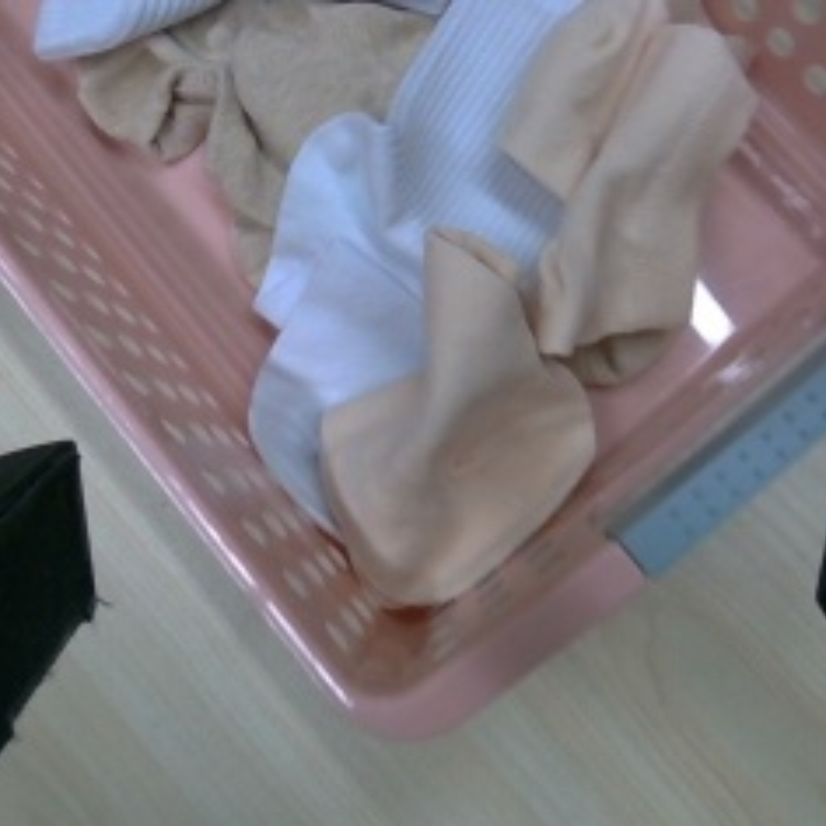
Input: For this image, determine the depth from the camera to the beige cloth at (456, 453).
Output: 203 mm.
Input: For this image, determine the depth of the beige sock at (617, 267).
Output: 207 mm.
